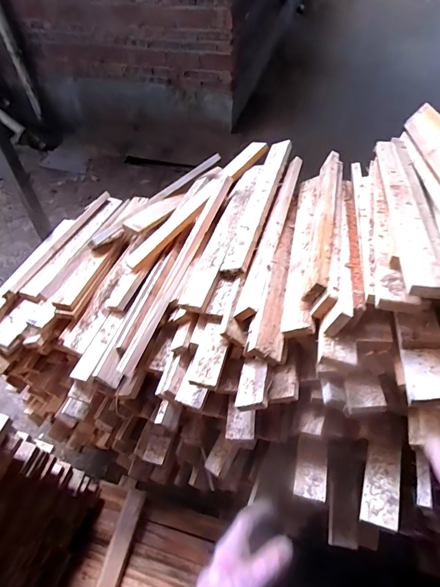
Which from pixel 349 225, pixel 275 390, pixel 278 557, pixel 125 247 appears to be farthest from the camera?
pixel 125 247

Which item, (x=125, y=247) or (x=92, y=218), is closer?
(x=125, y=247)

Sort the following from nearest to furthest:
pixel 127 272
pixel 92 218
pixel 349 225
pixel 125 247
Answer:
1. pixel 349 225
2. pixel 127 272
3. pixel 125 247
4. pixel 92 218

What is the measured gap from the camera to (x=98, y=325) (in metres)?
0.88

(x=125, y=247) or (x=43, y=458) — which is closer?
(x=43, y=458)

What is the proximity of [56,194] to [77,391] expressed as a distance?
1985 mm

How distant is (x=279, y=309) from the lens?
25.40 inches

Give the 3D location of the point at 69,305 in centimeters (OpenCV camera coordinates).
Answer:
(-36.0, 2.8, 85.9)

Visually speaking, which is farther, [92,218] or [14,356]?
[92,218]

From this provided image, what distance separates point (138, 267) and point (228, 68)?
7.263 feet

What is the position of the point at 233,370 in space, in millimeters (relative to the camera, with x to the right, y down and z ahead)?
(28, 152, 716)

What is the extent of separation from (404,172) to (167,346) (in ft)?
1.89

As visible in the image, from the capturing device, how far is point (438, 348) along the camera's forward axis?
50.3 centimetres

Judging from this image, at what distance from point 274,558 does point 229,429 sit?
0.26 m

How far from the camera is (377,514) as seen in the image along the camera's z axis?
554 millimetres

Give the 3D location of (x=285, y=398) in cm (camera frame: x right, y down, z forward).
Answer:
(11.0, 17.5, 59.9)

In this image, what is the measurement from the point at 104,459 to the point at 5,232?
158.4cm

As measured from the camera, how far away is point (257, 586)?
1.293 ft

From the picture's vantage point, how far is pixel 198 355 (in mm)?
654

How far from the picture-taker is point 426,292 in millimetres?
444

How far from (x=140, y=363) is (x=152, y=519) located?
0.56m

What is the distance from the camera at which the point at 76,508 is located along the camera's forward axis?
963 millimetres

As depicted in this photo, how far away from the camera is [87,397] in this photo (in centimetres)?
80.2
